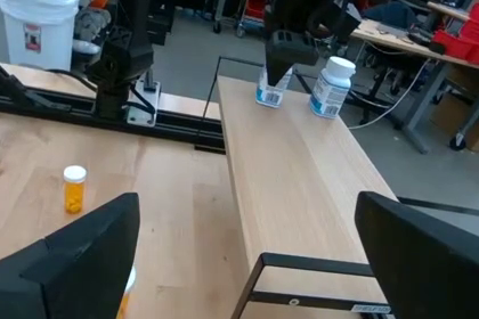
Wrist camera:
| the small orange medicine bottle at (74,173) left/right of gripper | left |
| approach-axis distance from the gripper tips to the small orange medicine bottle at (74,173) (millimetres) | 314 |
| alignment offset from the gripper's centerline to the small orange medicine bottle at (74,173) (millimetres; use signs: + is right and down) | [-179, 138] |
